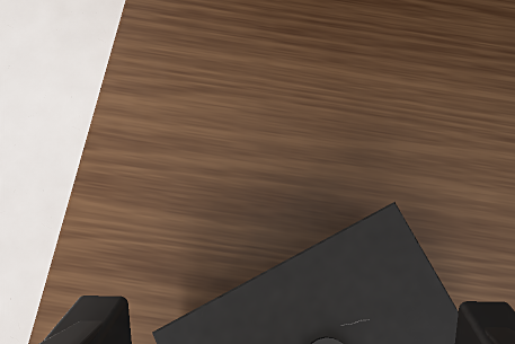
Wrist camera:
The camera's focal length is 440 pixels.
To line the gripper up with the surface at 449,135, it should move 9.2 cm right and 0.4 cm up.
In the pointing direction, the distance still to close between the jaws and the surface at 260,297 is 8.3 cm.
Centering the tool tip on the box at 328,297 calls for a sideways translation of 1.4 cm right.
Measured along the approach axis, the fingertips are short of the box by 8.4 cm.
